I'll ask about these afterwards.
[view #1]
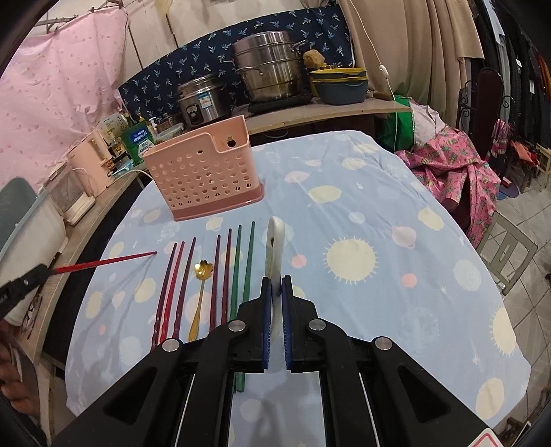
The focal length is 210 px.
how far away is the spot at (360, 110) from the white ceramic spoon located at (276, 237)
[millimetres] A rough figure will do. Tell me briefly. Around 727mm.
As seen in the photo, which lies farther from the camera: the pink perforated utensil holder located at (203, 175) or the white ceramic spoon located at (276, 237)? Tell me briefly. Farther: the pink perforated utensil holder
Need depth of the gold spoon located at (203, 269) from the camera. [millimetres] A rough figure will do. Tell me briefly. The camera is 274mm from the gold spoon located at (203, 269).
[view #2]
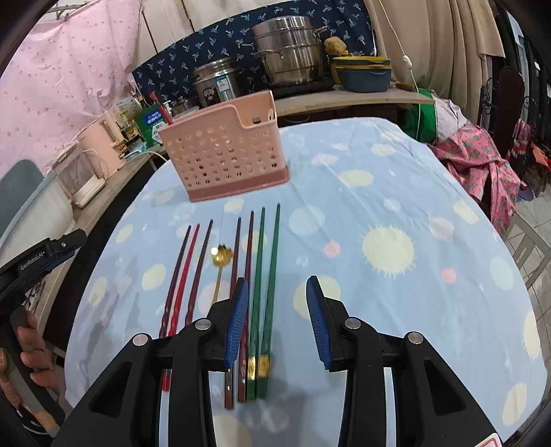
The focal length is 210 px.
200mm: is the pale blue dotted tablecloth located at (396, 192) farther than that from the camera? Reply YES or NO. YES
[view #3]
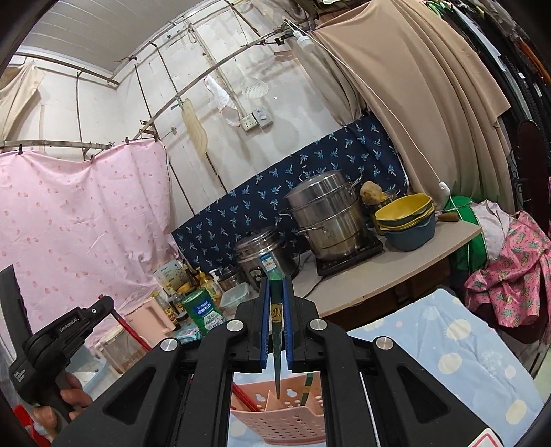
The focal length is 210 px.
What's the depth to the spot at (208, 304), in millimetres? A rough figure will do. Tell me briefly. About 778mm.
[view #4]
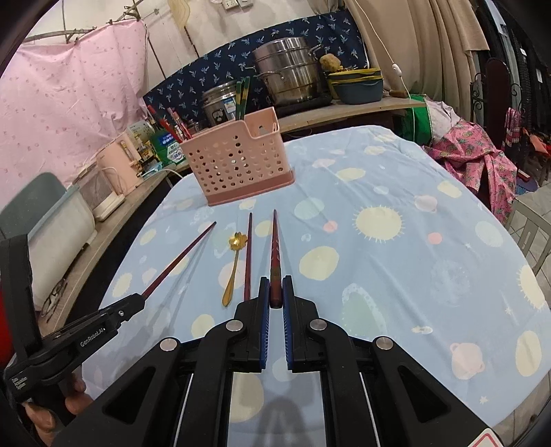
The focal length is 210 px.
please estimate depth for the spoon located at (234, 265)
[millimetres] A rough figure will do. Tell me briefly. Around 276mm.
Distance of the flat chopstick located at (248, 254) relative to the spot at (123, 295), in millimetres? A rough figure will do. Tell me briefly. Roughly 254mm.
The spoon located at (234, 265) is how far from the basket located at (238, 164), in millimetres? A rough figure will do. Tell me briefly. 190mm
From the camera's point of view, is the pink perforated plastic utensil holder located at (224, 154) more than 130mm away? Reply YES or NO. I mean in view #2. YES
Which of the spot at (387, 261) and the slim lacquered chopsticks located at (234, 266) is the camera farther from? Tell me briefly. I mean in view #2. The slim lacquered chopsticks located at (234, 266) is further.
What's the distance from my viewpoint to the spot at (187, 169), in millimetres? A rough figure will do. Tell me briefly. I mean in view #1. The depth is 318mm.
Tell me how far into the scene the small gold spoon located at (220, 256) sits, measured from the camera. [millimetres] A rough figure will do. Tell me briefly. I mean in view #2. Approximately 249mm.
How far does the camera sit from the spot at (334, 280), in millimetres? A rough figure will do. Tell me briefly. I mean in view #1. Estimated at 230mm.
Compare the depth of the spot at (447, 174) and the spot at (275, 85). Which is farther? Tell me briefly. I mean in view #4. The spot at (275, 85) is the farther one.
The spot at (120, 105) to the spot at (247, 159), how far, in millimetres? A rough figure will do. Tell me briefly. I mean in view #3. About 1375mm, straight-line.
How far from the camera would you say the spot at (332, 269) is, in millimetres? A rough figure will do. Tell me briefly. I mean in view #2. 210mm or so.
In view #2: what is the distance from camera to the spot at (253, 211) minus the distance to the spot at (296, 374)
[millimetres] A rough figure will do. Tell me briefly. The spot at (253, 211) is 154mm farther back.
